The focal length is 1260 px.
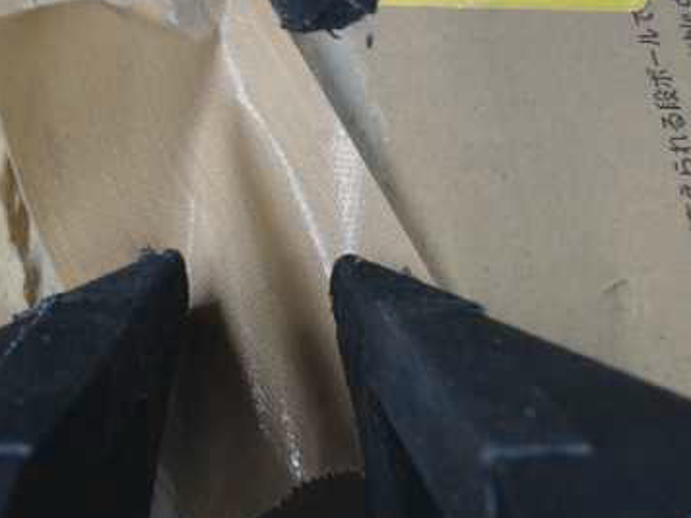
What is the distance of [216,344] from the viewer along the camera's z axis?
6.40 inches

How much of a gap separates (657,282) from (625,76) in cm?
3.8

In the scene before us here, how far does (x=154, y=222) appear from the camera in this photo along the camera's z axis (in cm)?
16.8

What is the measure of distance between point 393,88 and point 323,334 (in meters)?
0.049

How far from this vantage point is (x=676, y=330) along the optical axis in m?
0.183

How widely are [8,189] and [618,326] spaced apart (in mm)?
89

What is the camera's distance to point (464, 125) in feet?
0.639

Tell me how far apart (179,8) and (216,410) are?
0.192 feet

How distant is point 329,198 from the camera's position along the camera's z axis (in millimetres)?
168

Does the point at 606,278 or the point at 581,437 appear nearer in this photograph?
the point at 581,437

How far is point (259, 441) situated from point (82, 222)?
0.038 m

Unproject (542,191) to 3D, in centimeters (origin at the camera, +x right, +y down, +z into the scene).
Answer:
(2.9, -1.0, 19.2)

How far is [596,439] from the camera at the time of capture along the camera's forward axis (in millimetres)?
101

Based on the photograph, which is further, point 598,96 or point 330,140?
point 598,96

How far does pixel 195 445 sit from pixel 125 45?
0.189ft

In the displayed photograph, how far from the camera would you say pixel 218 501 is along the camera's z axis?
6.23 inches

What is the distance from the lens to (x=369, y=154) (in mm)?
187

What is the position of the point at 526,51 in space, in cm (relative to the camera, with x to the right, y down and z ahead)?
(2.9, -3.3, 20.4)

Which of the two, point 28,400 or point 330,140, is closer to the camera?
point 28,400

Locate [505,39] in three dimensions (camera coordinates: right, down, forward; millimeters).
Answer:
(26, -35, 204)

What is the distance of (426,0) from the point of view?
204 millimetres

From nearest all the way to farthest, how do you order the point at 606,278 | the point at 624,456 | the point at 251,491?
the point at 624,456
the point at 251,491
the point at 606,278

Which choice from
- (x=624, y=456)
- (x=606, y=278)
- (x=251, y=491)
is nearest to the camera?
(x=624, y=456)
